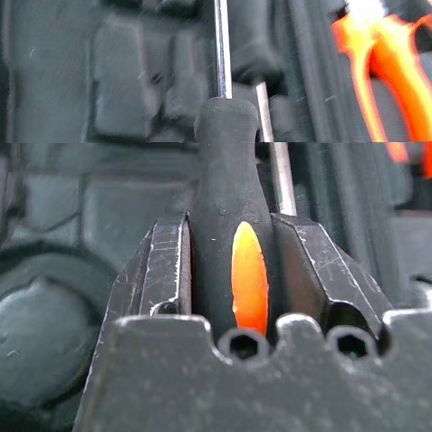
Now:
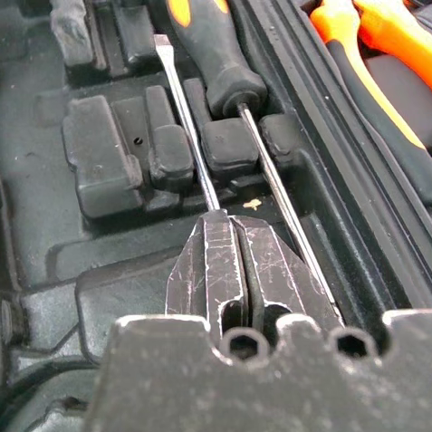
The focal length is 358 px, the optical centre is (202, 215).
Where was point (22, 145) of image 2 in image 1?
[41, 42]
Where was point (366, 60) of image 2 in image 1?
[368, 78]
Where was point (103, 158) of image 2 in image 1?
[126, 82]
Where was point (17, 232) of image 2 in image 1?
[20, 122]
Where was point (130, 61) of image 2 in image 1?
[164, 2]
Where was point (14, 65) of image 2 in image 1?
out of view
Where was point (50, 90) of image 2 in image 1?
out of view
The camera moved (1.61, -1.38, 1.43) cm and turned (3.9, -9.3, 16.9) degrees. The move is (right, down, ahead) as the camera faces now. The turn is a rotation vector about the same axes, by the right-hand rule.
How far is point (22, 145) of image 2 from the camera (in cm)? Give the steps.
Same point in image 1: (41, 42)
Lens distortion: small
Without the rotation = (41, 42) rotated by (-3.9, 9.3, -16.9) degrees = (74, 122)
Shift in x = 74 - 22 = 52 px
Pixels from centre = 74 - 202 = -128 px
Depth = (focal length · move right - pixels from centre · move ahead) / shift = (358 · 1.61 - (-128) · 1.43) / 52 = (576.38 - (-183.04)) / 52 = 759.42 / 52 = 14.6 cm
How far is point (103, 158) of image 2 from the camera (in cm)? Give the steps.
Same point in image 1: (126, 82)
Lens distortion: small
Without the rotation = (126, 82) rotated by (-3.9, 9.3, -16.9) degrees = (155, 130)
Shift in x = 155 - 103 = 52 px
Pixels from centre = 155 - 202 = -47 px
Depth = (focal length · move right - pixels from centre · move ahead) / shift = (358 · 1.61 - (-47) · 1.43) / 52 = (576.38 - (-67.21)) / 52 = 643.59 / 52 = 12.4 cm
